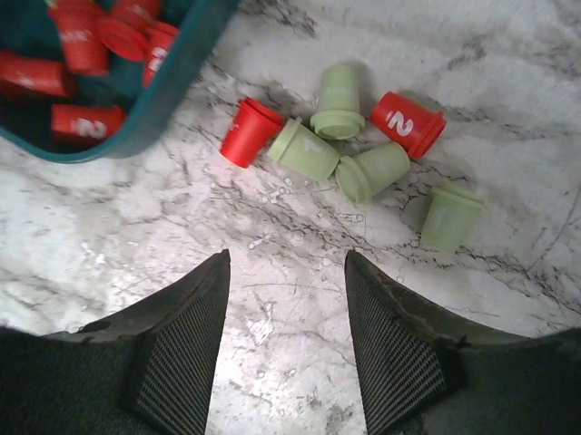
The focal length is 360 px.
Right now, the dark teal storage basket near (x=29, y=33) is 27.7 cm from the gripper tips.
